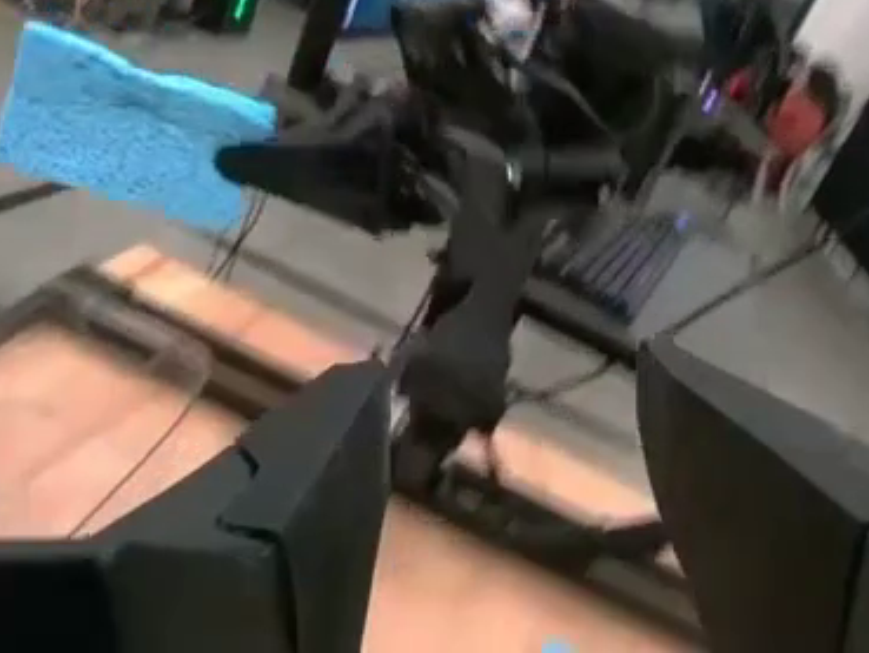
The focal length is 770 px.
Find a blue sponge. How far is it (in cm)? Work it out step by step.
Pixel: (116, 130)
Endpoints: (106, 197), (150, 75)
Size in the image = sqrt((150 - 106)**2 + (197 - 75)**2) = 130 px
Actual size ~ 5.7 cm
Distance from the camera = focal length * actual size / size in the image = 770 * 5.7 / 130 = 33.8 cm
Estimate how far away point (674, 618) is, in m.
0.63
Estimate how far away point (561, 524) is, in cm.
65.9
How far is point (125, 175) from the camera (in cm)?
33.3
